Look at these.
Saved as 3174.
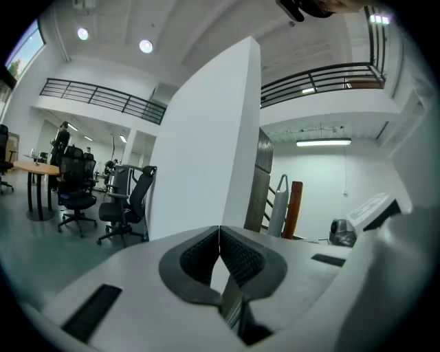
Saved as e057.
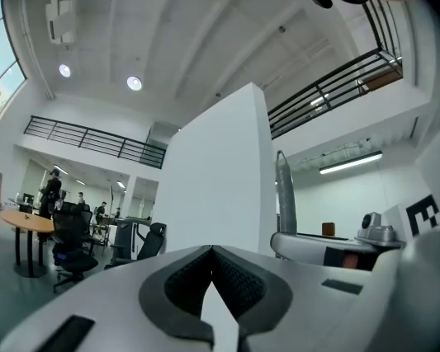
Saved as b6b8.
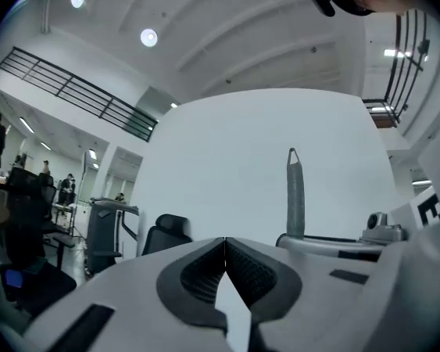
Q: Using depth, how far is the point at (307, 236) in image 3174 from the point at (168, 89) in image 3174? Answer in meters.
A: approx 8.14 meters
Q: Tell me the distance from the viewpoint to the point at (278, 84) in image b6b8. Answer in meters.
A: The camera is 3.91 meters from the point at (278, 84) in image b6b8.
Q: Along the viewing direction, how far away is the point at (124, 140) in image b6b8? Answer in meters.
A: 2.65 meters.
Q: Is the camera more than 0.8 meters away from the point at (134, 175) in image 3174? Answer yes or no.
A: yes
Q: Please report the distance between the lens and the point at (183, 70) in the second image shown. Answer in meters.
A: Approximately 3.90 meters.
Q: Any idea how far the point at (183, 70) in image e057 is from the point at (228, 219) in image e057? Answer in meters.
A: Somewhere around 5.62 meters.
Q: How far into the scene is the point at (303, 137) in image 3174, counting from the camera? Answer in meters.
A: About 2.13 meters from the camera.
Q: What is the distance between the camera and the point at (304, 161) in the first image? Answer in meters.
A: Depth: 2.26 meters.
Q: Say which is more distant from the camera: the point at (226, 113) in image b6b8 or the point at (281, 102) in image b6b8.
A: The point at (226, 113) in image b6b8 is further.
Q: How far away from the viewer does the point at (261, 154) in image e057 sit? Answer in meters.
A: The depth is 0.48 meters.
